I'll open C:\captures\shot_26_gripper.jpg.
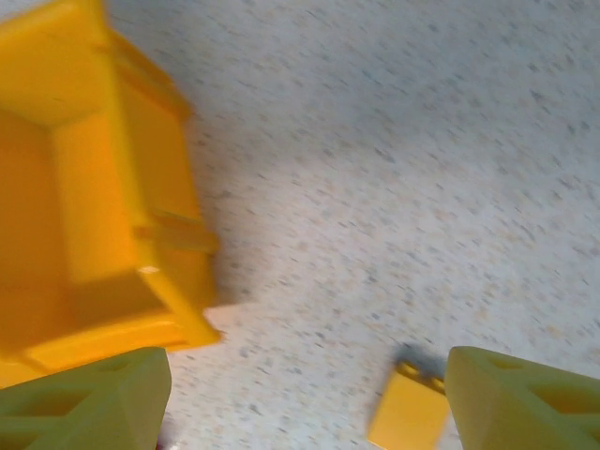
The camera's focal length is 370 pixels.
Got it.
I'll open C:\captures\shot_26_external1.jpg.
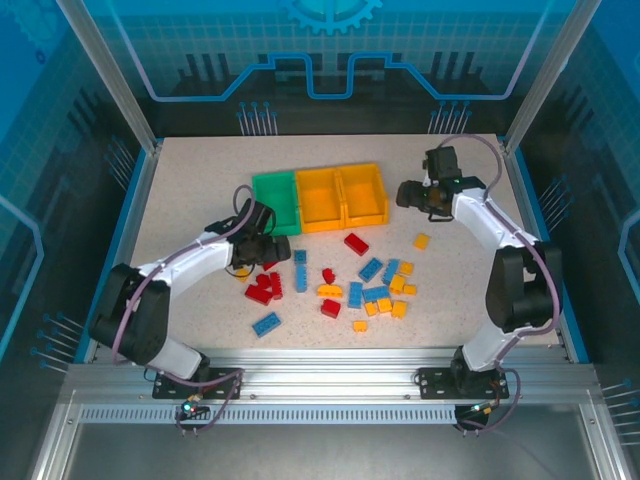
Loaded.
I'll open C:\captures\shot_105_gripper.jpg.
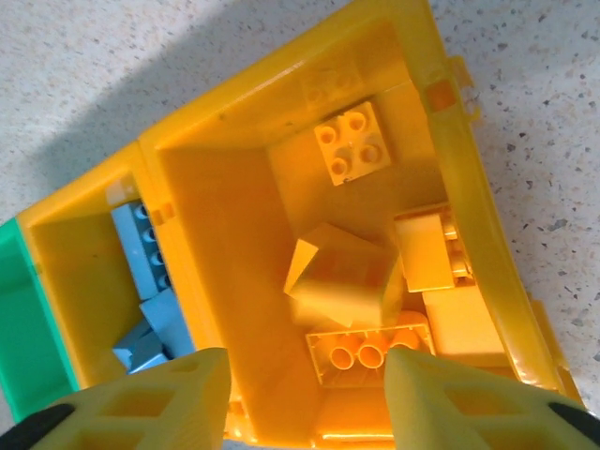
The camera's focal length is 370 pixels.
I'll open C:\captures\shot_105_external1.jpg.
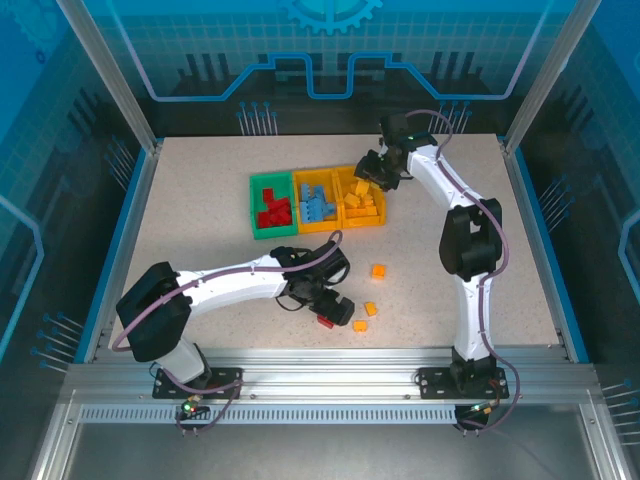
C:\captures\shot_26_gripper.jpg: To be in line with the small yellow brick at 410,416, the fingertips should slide 5.3cm right.
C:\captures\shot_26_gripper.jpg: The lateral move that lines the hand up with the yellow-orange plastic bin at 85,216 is 14.7cm left.
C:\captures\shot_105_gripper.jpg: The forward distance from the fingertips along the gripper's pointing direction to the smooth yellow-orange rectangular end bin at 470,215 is 2.2cm.
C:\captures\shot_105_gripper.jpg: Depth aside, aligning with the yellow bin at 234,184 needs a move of 3.5cm left and 1.2cm up.
